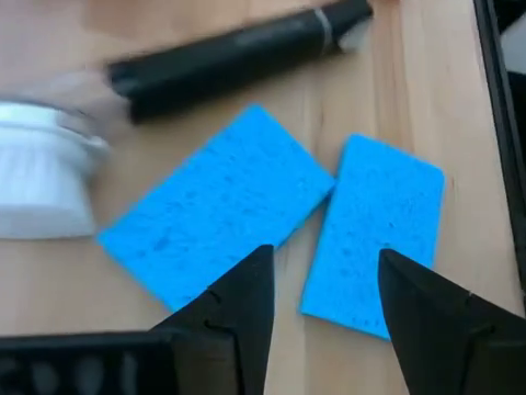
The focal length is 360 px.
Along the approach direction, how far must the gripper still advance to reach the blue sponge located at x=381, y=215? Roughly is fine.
about 8 centimeters
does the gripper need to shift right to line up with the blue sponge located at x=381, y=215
yes
